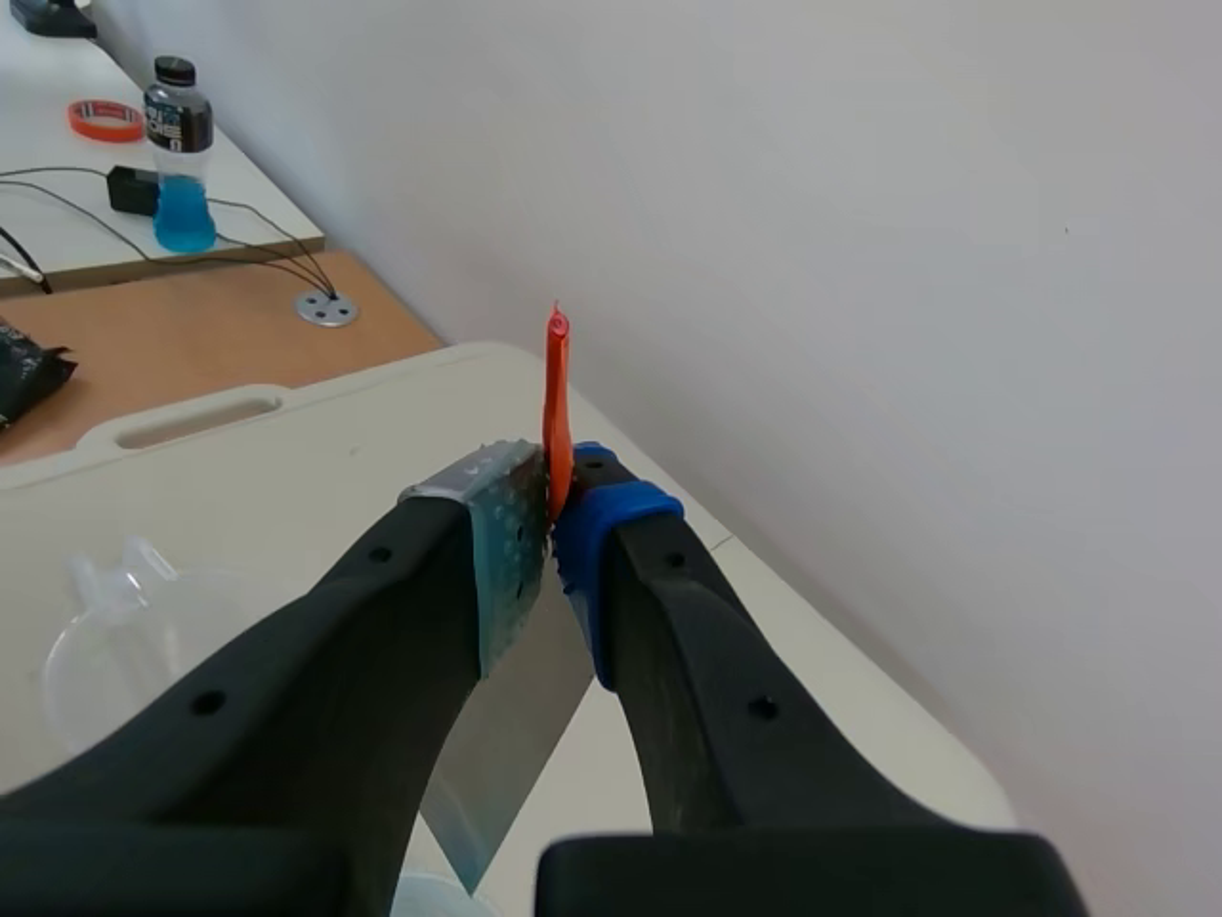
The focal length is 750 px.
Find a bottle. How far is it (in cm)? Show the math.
Position in the image: (176, 106)
Opposite edges: (178, 57), (181, 250)
Span in the image = √((181 − 178)² + (250 − 57)²) = 193 px
Physical span ≈ 22.4 cm
Distance from the camera = focal length × physical span ÷ span in the image = 750 × 22.4 ÷ 193 = 87.0 cm
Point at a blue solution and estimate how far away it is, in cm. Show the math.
Position in the image: (184, 228)
Opposite edges: (185, 176), (185, 253)
Span in the image = 253 − 176 = 77 px
Physical span ≈ 9.2 cm
Distance from the camera = focal length × physical span ÷ span in the image = 750 × 9.2 ÷ 77 = 89.6 cm
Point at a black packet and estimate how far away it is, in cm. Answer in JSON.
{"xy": [31, 371], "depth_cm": 69.9}
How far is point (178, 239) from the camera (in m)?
0.930
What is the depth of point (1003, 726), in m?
0.634
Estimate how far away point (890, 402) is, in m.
0.602
